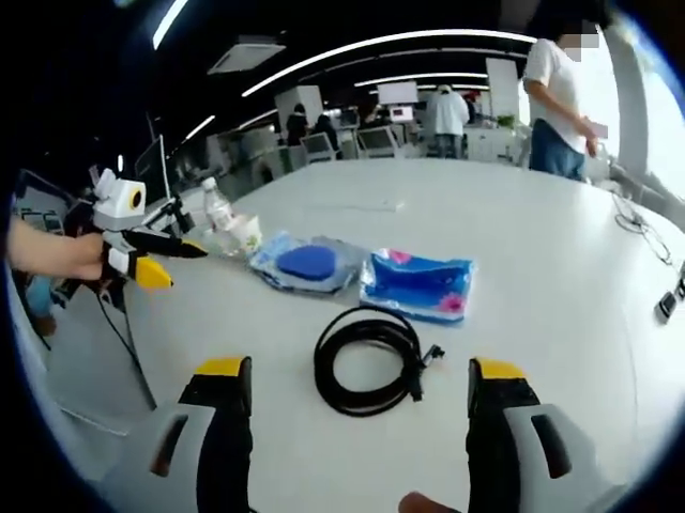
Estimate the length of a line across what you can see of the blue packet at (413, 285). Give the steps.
True size ~ 13.6 cm
Endpoints: (359, 278), (468, 293)
Size in pixels = sqrt((468 - 359)**2 + (293 - 278)**2) = 110 px
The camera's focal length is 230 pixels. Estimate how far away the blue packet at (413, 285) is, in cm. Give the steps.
Distance = focal length * true size / size in pixels = 230 * 13.6 / 110 = 28.4 cm
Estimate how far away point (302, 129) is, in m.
3.061
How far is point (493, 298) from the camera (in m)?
0.245
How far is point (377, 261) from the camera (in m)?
0.289
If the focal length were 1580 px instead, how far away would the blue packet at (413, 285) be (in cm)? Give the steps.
Distance = focal length * true size / size in pixels = 1580 * 13.6 / 110 = 195.3 cm
